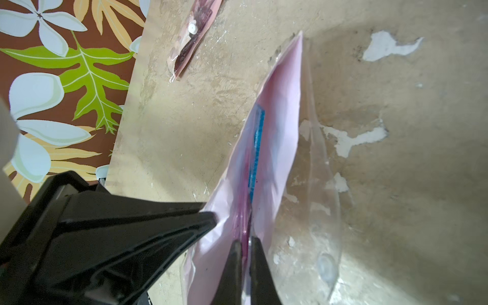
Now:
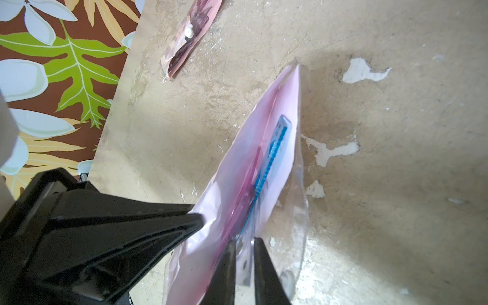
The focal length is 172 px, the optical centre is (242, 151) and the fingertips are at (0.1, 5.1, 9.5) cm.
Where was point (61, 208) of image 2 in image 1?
[70, 211]
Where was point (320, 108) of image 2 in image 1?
[338, 92]
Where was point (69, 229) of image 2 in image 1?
[78, 231]
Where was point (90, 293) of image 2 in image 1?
[104, 298]
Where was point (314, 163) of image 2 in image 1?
[334, 153]
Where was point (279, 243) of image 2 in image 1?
[298, 242]
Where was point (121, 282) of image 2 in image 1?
[135, 286]
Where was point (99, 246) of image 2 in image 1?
[109, 249]
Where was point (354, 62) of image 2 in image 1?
[376, 37]
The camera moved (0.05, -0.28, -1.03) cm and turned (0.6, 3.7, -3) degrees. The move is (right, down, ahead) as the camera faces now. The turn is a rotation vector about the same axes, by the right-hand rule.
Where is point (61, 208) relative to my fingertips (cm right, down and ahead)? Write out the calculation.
Same point in image 1: (70, 211)
Lens distortion: small
Without the rotation = (70, 211) rotated by (-0.6, -3.7, 3) degrees = (42, 207)
Parallax in x = 42 - 61 = -19 px
Pixels from centre = 42 - 242 = -200 px
Depth = (focal length · move right - pixels from centre · move ahead) / parallax = (172 · 0.05 - (-200) · (-1.03)) / (-19) = (8.6 - 206) / (-19) = -197.4 / (-19) = 10.4 cm
Right of the camera ≈ -11.0 cm
Down from the camera ≈ 3.2 cm
Offset = (right, down, depth) - fingertips = (-11.0, 3.2, 10.4) - (0.1, 5.1, 9.5) = (-11.1, -1.9, 0.9) cm
Between the fingers? no
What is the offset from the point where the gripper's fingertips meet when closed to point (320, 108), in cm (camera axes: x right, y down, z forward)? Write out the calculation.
Same point in image 1: (338, 92)
Lens distortion: small
Without the rotation = (338, 92) rotated by (-0.6, -3.7, 3) degrees = (326, 101)
Parallax in y = 101 - 108 = -7 px, too small to triangulate
Estimated depth ≈ 15.3 cm
Right of the camera ≈ 7.0 cm
Down from the camera ≈ -3.6 cm
Offset = (right, down, depth) - fingertips = (7.0, -3.6, 15.3) - (0.1, 5.1, 9.5) = (6.9, -8.7, 5.8) cm
Between the fingers? no
